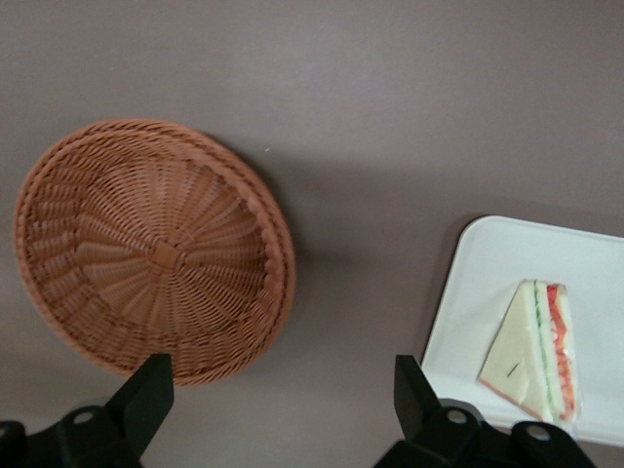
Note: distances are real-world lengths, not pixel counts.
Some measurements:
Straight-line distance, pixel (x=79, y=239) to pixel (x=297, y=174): 25.8 cm.
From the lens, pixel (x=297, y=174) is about 40.5 cm away.
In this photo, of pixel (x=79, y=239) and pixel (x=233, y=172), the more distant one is pixel (x=79, y=239).
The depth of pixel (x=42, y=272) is 40.5 cm.
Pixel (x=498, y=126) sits 38.2 cm from the camera.
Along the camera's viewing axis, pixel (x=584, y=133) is 38.0 cm out.
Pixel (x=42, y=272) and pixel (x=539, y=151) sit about 54.1 cm from each other.
